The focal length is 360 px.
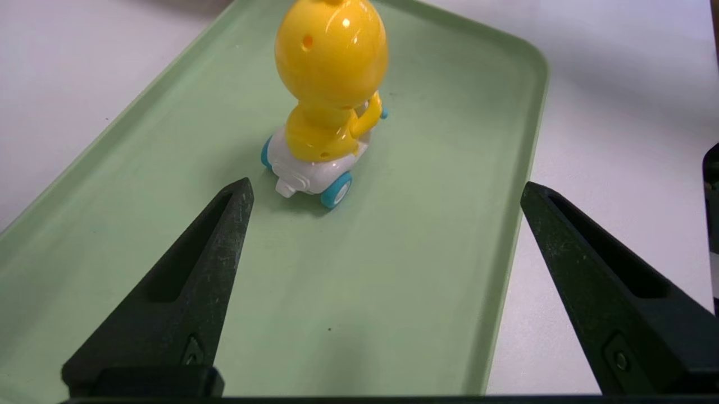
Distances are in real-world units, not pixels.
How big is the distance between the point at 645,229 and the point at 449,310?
0.545 ft

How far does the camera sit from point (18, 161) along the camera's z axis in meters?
0.23

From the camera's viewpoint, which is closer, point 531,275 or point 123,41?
point 531,275

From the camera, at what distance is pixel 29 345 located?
0.18 meters

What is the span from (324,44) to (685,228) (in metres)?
0.29

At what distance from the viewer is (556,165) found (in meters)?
0.28

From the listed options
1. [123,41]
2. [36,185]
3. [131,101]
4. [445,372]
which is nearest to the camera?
[445,372]

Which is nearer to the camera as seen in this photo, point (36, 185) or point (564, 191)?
point (36, 185)

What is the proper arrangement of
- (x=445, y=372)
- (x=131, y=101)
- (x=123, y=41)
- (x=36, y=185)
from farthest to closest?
(x=123, y=41) → (x=131, y=101) → (x=36, y=185) → (x=445, y=372)

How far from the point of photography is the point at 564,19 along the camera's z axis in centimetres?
36.7

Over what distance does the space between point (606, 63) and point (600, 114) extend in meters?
0.07

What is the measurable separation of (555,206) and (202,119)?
234 mm

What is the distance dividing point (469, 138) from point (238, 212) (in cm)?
21.3

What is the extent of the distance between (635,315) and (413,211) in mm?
171

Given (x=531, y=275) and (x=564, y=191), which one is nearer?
(x=531, y=275)

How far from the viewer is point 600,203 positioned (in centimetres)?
26.4

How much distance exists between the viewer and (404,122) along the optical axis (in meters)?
0.28

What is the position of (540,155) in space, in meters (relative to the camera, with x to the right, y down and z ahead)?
(0.140, -0.038, 0.279)

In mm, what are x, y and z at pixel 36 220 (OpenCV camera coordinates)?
(-184, 9, 204)

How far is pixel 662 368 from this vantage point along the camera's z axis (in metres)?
0.07

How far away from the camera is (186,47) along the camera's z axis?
27.3 centimetres

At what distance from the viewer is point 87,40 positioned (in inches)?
11.13

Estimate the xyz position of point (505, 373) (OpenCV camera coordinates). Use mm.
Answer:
(82, 95, 202)
